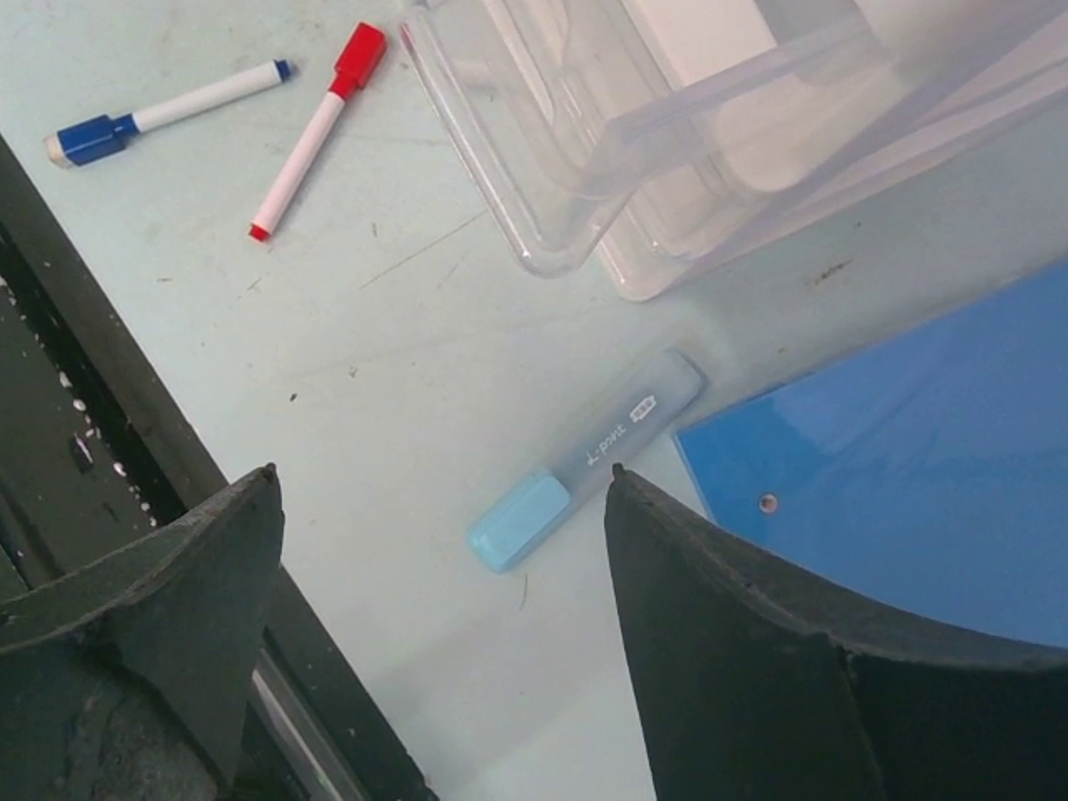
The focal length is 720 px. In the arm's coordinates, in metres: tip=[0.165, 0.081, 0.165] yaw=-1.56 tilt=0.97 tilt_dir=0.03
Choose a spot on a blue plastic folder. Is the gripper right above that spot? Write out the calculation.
Blue plastic folder: at (931, 471)
Where the gripper would land: (455, 468)
Error right in the image ≈ 0.195 m
Error up in the image ≈ -0.002 m
Image right, in the arm's axes = (cos(yaw), sin(yaw)) = (cos(-1.56), sin(-1.56)) = (0.011, -1.000)
Image up, in the arm's axes = (-sin(yaw), cos(yaw)) = (1.000, 0.011)
Move = error right × image right + error up × image up = 0.195 × (0.011, -1.000) + (-0.002) × (1.000, 0.011) = (0.000, -0.195) m
Target = tip + move = (0.165, 0.081) + (0.000, -0.195) = (0.165, -0.114) m
Distance to move = √(0.000² + (-0.195)²) = 0.195 m
Lined up (within 0.02 m)? 0.195 ≥ 0.02, so no
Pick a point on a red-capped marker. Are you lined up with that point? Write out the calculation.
Red-capped marker: at (362, 54)
Where the gripper would land: (455, 468)
Error right in the image ≈ -0.039 m
Error up in the image ≈ 0.177 m
Image right, in the arm's axes = (cos(yaw), sin(yaw)) = (cos(-1.56), sin(-1.56)) = (0.011, -1.000)
Image up, in the arm's axes = (-sin(yaw), cos(yaw)) = (1.000, 0.011)
Move = error right × image right + error up × image up = -0.039 × (0.011, -1.000) + 0.177 × (1.000, 0.011) = (0.177, 0.041) m
Target = tip + move = (0.165, 0.081) + (0.177, 0.041) = (0.342, 0.122) m
Distance to move = √(0.177² + 0.041²) = 0.182 m
Lined up (within 0.02 m)? 0.182 ≥ 0.02, so no
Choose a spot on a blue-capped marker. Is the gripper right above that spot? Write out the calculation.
Blue-capped marker: at (92, 141)
Where the gripper would land: (455, 468)
Error right in the image ≈ -0.156 m
Error up in the image ≈ 0.141 m
Image right, in the arm's axes = (cos(yaw), sin(yaw)) = (cos(-1.56), sin(-1.56)) = (0.011, -1.000)
Image up, in the arm's axes = (-sin(yaw), cos(yaw)) = (1.000, 0.011)
Move = error right × image right + error up × image up = -0.156 × (0.011, -1.000) + 0.141 × (1.000, 0.011) = (0.139, 0.158) m
Target = tip + move = (0.165, 0.081) + (0.139, 0.158) = (0.304, 0.239) m
Distance to move = √(0.139² + 0.158²) = 0.210 m
Lined up (within 0.02 m)? 0.210 ≥ 0.02, so no
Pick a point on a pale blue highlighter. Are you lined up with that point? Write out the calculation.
Pale blue highlighter: at (633, 418)
Where the gripper would land: (455, 468)
Error right in the image ≈ 0.073 m
Error up in the image ≈ 0.020 m
Image right, in the arm's axes = (cos(yaw), sin(yaw)) = (cos(-1.56), sin(-1.56)) = (0.011, -1.000)
Image up, in the arm's axes = (-sin(yaw), cos(yaw)) = (1.000, 0.011)
Move = error right × image right + error up × image up = 0.073 × (0.011, -1.000) + 0.020 × (1.000, 0.011) = (0.021, -0.073) m
Target = tip + move = (0.165, 0.081) + (0.021, -0.073) = (0.186, 0.008) m
Distance to move = √(0.021² + (-0.073)²) = 0.076 m
Lined up (within 0.02 m)? 0.076 ≥ 0.02, so no
